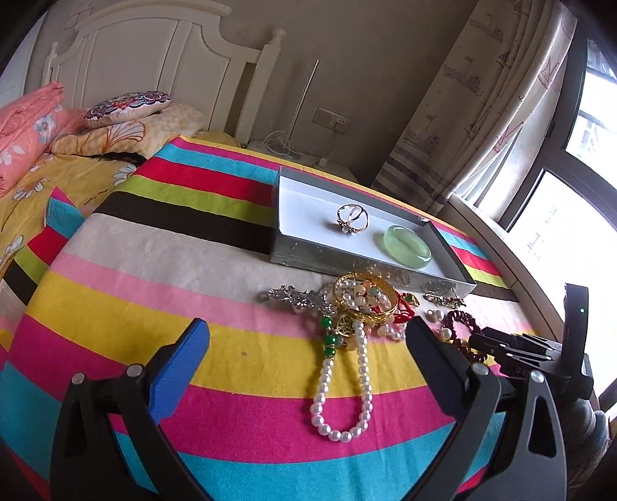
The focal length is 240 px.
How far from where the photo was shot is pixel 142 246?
0.557 feet

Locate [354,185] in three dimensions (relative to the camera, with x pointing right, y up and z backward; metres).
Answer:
(0.102, 0.144, -0.488)

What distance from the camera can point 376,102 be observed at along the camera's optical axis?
3.184 ft

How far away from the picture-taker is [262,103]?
0.94m

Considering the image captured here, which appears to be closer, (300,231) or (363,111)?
(300,231)

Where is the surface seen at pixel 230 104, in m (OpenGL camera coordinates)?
(-0.349, 0.677, -0.887)

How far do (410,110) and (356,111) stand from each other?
300 mm

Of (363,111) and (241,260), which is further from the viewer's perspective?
(363,111)

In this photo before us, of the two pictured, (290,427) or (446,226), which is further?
(446,226)

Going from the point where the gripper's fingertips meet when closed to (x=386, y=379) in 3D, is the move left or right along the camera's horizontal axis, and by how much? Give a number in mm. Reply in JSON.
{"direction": "right", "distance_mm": 63}

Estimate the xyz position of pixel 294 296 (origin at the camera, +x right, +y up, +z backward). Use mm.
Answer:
(-10, -34, -187)

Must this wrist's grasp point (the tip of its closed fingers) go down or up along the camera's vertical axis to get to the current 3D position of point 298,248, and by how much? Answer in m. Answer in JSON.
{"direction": "up", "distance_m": 0.039}

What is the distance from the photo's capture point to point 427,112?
2.515 ft

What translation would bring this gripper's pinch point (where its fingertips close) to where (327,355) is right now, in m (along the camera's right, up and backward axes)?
(0.014, -0.038, -0.026)

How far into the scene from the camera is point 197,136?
32.14 inches

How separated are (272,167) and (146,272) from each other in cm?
30.3

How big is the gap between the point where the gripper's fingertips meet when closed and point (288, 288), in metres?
0.07

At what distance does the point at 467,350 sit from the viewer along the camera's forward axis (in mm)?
210

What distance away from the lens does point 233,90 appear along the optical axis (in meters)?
0.84

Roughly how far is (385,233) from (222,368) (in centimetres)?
27.6

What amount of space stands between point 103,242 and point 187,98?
1045 millimetres

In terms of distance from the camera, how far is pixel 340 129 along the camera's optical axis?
1.06 m

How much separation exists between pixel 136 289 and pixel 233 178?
0.736 ft

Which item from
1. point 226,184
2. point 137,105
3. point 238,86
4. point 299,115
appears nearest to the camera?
point 226,184

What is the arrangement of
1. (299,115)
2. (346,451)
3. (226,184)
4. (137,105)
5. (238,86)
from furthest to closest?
(299,115), (238,86), (137,105), (226,184), (346,451)

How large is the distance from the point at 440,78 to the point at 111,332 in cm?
122.2

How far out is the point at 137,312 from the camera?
12.8cm
